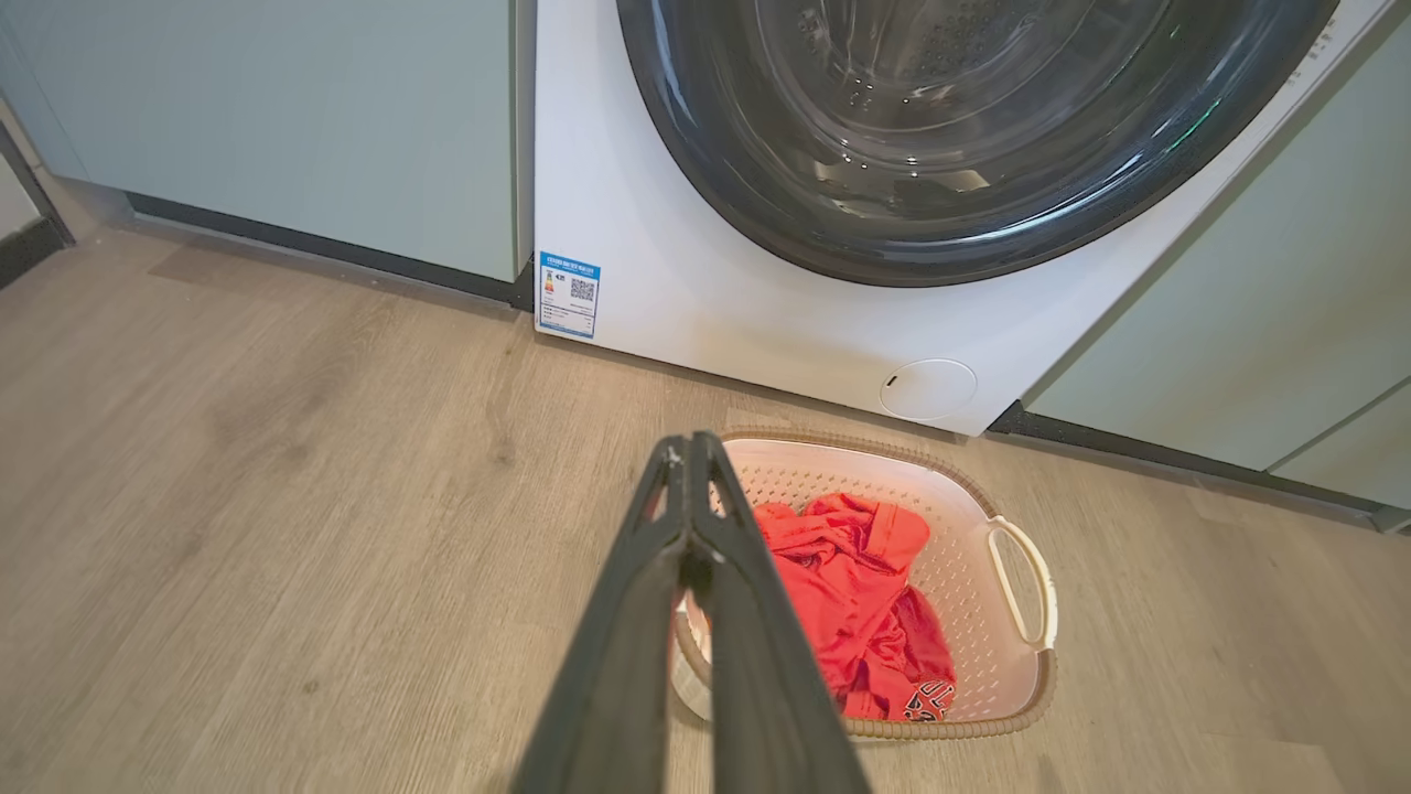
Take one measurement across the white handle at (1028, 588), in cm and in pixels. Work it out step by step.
Physical size: about 10.3 cm
Endpoints: (1004, 518), (1050, 648)
Apparent size = sqrt((1050 - 1004)^2 + (648 - 518)^2) = 138 px
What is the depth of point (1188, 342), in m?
0.586
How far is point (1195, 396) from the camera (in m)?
0.645
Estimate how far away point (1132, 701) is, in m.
0.548
